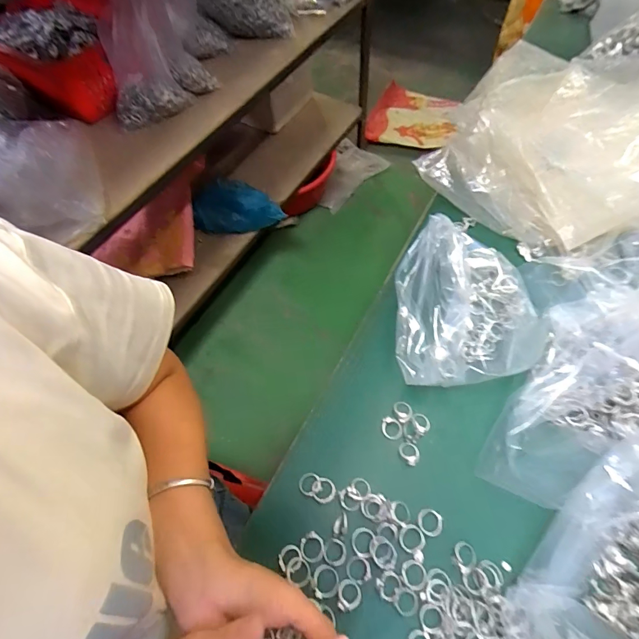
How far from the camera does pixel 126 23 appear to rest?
2.961 ft

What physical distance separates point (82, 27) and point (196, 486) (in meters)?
1.103

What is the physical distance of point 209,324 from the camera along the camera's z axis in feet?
4.126

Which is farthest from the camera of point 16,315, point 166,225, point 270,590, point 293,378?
point 293,378

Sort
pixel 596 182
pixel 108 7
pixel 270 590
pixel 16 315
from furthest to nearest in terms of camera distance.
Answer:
1. pixel 108 7
2. pixel 596 182
3. pixel 270 590
4. pixel 16 315

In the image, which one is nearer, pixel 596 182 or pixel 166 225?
pixel 596 182

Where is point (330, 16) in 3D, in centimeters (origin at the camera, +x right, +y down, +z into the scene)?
(3.0, -79.8, 104.4)

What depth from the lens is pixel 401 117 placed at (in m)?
1.664

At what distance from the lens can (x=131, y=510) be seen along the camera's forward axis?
9.97 inches

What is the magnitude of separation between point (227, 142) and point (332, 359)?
0.776 m

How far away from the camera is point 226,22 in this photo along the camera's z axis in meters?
0.987

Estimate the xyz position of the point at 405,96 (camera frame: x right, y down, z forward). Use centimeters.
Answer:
(36.5, -94.6, 168.2)

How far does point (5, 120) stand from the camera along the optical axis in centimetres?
82.0

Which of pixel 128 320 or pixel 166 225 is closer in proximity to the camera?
pixel 128 320

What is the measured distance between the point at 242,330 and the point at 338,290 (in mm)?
367

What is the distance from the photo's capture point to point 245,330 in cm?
130.7

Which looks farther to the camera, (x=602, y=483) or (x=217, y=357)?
(x=217, y=357)

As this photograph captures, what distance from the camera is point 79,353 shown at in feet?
0.767

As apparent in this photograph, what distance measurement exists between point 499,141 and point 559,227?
0.141 meters

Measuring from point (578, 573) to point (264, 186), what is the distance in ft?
4.069

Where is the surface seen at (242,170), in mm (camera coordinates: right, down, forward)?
(-258, -499, 1328)

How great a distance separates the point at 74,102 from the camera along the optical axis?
87.9 cm

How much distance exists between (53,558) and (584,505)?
35.8cm
